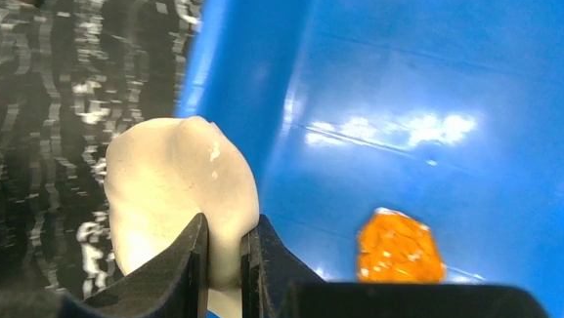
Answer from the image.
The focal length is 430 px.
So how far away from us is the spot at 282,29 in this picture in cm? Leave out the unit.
30.9

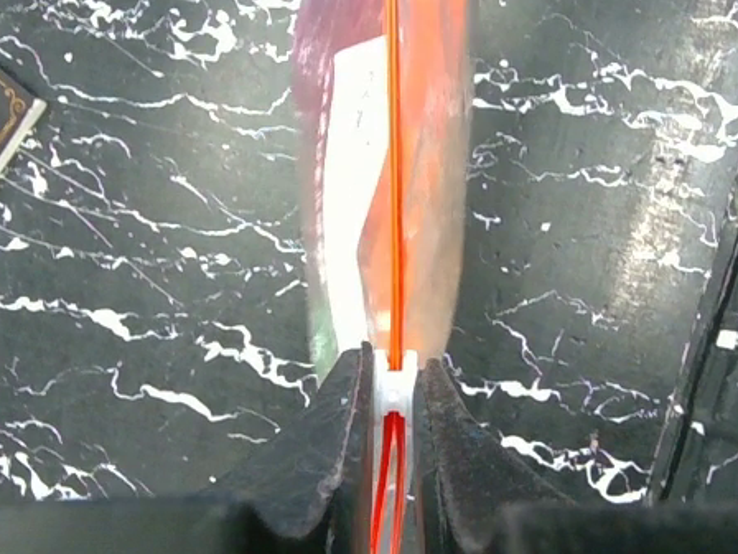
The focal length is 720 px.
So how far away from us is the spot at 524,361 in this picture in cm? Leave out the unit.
41.8

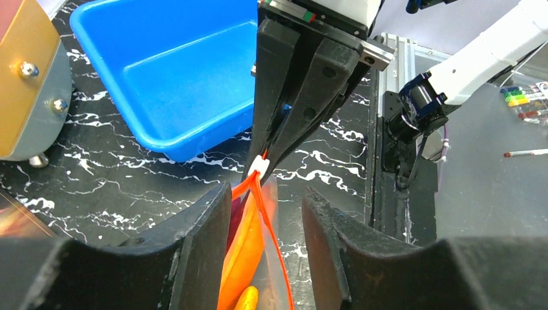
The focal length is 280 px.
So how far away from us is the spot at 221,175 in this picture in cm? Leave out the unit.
48.7

